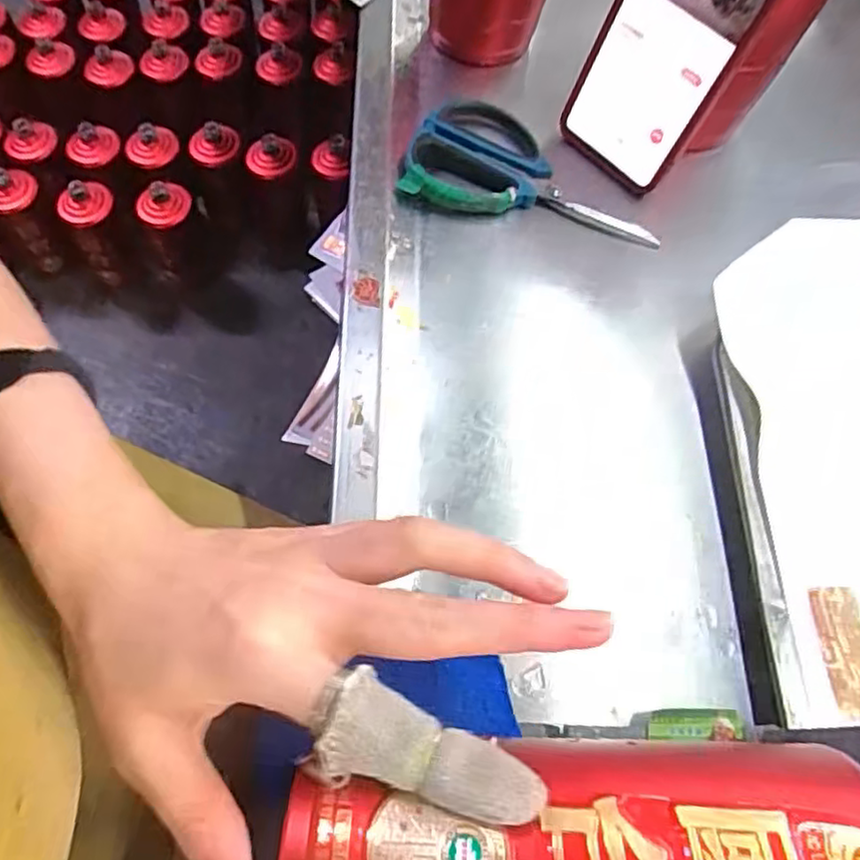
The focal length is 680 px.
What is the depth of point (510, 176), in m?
0.432
